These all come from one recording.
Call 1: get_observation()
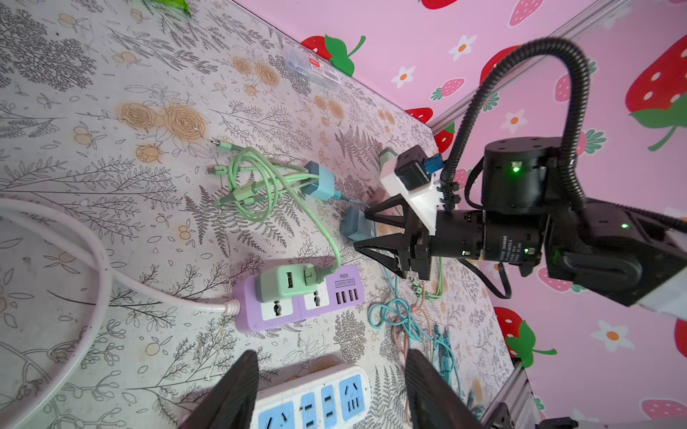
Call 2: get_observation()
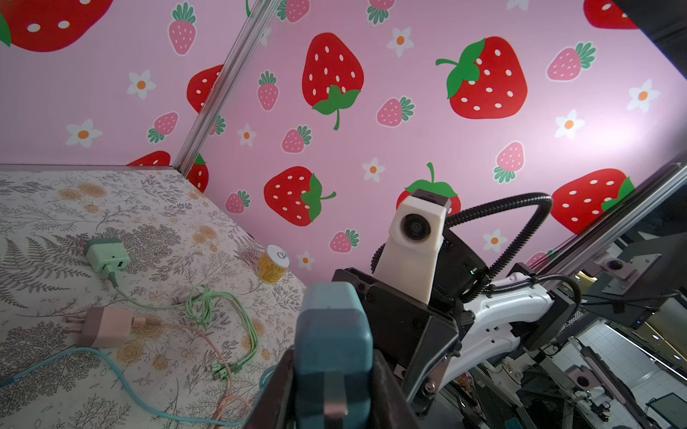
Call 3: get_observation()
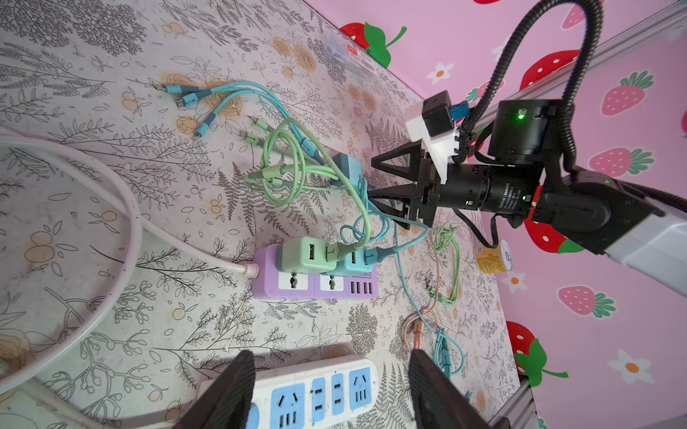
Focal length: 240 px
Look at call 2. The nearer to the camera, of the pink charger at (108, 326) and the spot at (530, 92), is the pink charger at (108, 326).
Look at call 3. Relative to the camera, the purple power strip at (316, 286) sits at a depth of 10.2 inches.
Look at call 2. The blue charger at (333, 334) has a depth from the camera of 3.2 inches.
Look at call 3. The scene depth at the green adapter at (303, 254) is 8.0 inches.
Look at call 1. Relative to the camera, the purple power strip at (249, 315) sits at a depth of 8.7 inches.
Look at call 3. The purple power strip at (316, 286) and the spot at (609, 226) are 11.8 inches apart.
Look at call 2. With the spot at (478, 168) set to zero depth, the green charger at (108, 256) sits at -10.4 inches.
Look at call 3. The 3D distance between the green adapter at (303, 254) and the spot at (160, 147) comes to 6.4 inches.
